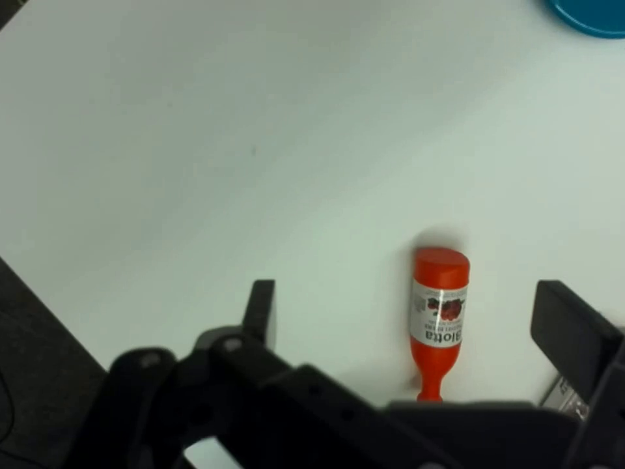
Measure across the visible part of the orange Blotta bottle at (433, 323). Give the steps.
Actual size ~ 3.4 cm
Endpoints: (409, 322), (462, 326)
Size in pixels = sqrt((462 - 409)**2 + (326 - 322)**2) = 53 px
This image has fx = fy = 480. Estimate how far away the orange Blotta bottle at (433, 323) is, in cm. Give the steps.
Depth = focal length * actual size / size in pixels = 480 * 3.4 / 53 = 30.8 cm
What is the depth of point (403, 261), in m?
0.319
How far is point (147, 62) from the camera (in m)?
0.293
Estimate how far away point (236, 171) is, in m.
0.310
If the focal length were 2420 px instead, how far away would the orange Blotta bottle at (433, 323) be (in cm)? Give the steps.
Depth = focal length * actual size / size in pixels = 2420 * 3.4 / 53 = 155.2 cm
